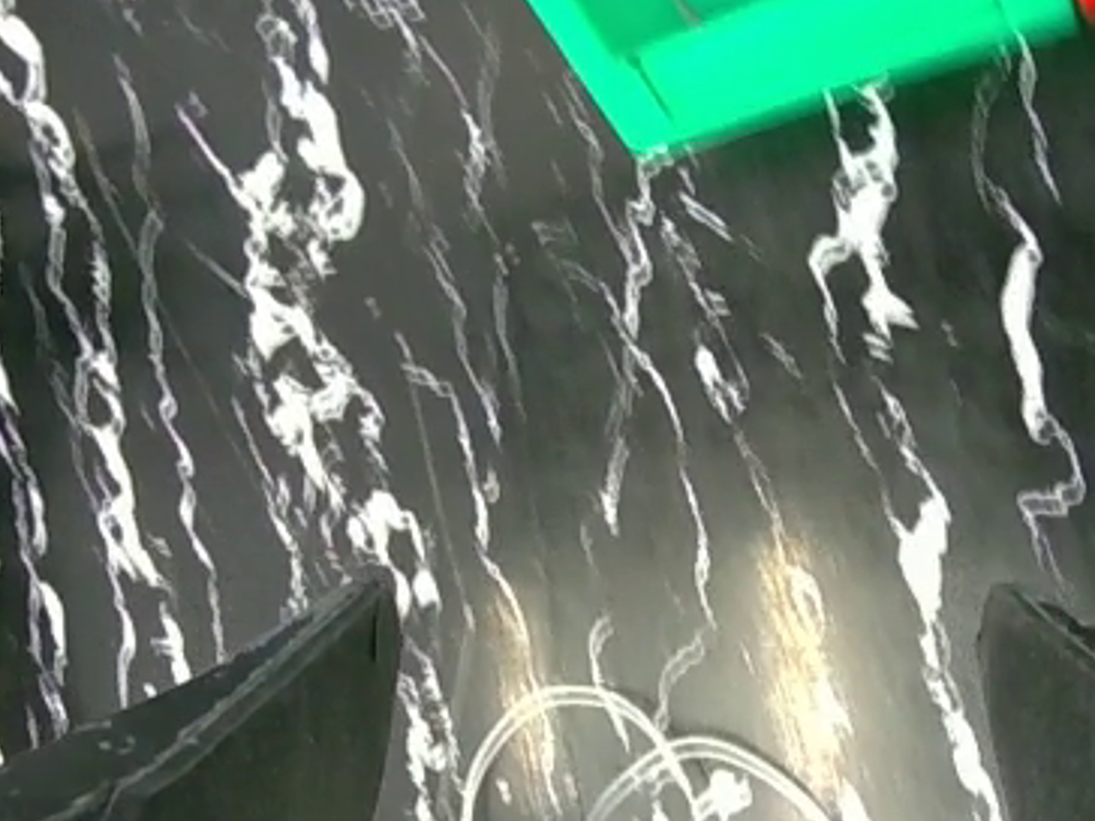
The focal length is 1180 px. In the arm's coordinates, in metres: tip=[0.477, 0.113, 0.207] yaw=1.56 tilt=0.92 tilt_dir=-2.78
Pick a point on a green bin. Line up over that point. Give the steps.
Green bin: pixel (798, 22)
Where the gripper would land: (996, 504)
Offset right in the picture ≈ -0.037 m
Offset up in the picture ≈ 0.122 m
Picture right, in the arm's axes = (cos(yaw), sin(yaw)) = (cos(1.56), sin(1.56)) = (0.011, 1.000)
Picture up, in the arm's axes = (-sin(yaw), cos(yaw)) = (-1.000, 0.011)
Move = offset right × picture right + offset up × picture up = -0.037 × (0.011, 1.000) + 0.122 × (-1.000, 0.011) = (-0.122, -0.036) m
Target = tip + move = (0.477, 0.113) + (-0.122, -0.036) = (0.355, 0.077) m
Length of the move = √((-0.122)² + (-0.036)²) = 0.127 m
Lined up before the move (within 0.02 m)? 0.127 ≥ 0.02, so no
